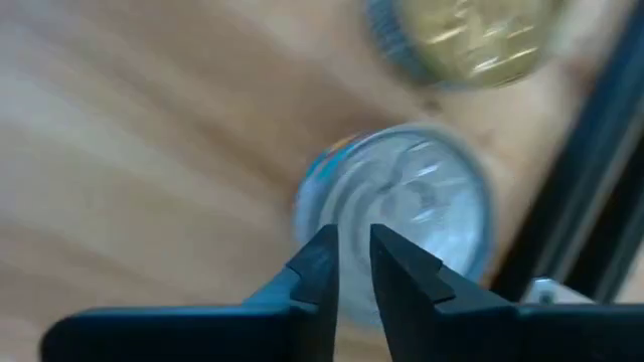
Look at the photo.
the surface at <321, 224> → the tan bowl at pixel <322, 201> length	no tan bowl in this image
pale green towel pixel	no pale green towel visible
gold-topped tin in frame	yes
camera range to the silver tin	14.0cm
